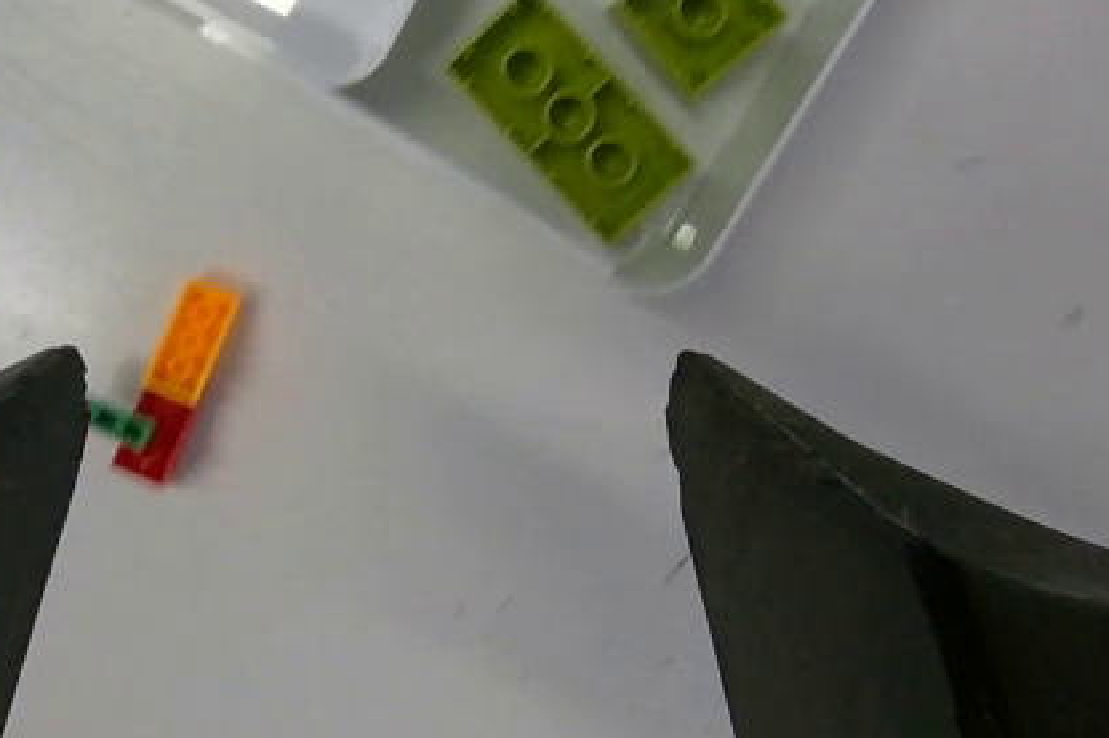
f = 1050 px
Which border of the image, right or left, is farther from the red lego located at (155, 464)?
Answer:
right
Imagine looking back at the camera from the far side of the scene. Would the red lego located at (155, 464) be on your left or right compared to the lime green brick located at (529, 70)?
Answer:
right
